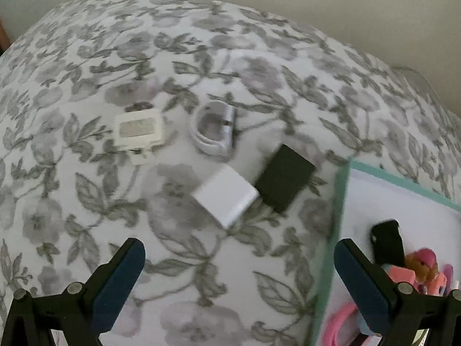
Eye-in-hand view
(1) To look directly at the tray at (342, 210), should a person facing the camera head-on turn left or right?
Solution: left
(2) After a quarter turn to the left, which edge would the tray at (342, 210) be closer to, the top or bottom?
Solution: top
